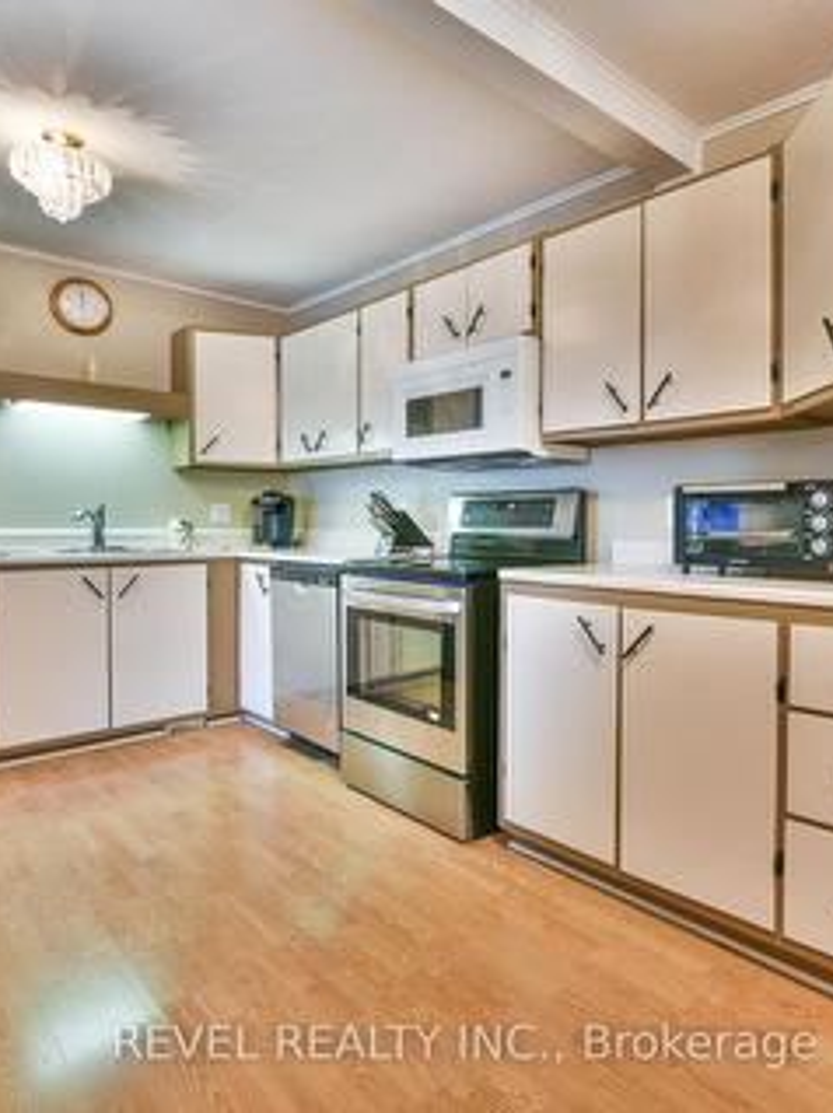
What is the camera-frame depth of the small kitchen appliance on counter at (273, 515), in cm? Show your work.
Edge pixels: (273, 488), (273, 548)
Physical span across the view ≈ 34.8 cm
Span in the image = 548 - 488 = 60 px
Focal length ≈ 710 px
Distance from the camera = focal length × physical span / span in the image = 710 × 34.8 / 60 = 411.8 cm
